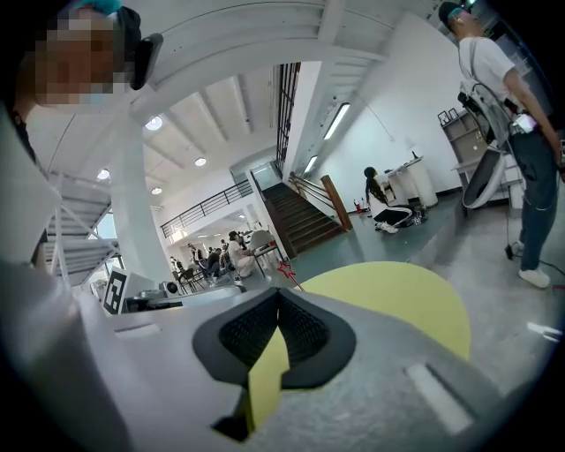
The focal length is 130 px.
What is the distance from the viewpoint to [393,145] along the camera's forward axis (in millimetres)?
1893

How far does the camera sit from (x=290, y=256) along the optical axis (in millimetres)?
2547

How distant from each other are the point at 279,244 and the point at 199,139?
22.825 feet

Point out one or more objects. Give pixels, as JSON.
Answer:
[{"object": "star stick", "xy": [286, 267]}, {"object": "table", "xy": [406, 301]}]

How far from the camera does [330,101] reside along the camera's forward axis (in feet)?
6.834

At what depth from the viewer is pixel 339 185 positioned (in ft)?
14.563

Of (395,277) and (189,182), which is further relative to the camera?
(189,182)

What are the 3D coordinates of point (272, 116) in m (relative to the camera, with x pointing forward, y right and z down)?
(6.031, -0.443, -5.580)

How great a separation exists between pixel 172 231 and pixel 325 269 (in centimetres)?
828.6

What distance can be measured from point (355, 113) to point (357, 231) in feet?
8.697

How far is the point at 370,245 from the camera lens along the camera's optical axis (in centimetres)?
152.7

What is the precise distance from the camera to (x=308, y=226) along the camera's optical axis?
3221mm

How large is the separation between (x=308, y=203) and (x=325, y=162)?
74.15 inches

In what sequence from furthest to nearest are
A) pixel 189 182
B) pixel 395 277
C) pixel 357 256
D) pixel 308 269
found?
pixel 189 182 → pixel 308 269 → pixel 357 256 → pixel 395 277

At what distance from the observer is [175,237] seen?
20.527 feet

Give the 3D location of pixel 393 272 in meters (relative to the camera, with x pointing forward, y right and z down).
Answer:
(0.355, 0.384, 0.175)

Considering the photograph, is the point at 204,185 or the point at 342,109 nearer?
the point at 342,109

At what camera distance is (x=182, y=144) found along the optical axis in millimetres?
5130
